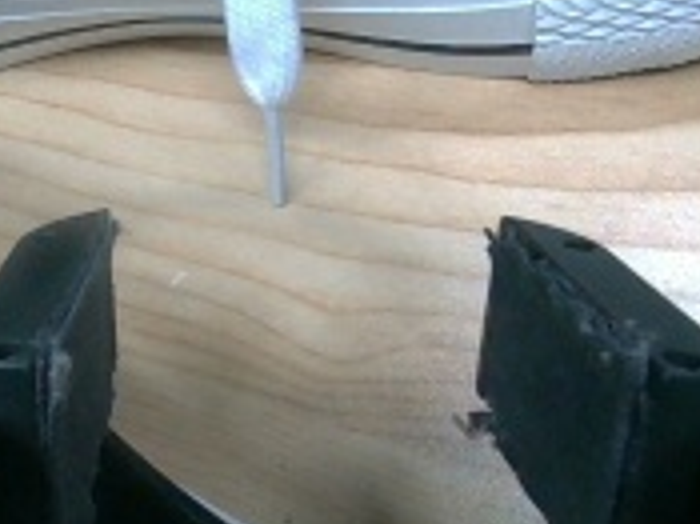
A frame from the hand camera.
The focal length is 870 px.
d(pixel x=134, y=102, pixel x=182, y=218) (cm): 3
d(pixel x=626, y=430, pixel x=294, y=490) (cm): 7
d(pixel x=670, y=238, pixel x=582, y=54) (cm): 3
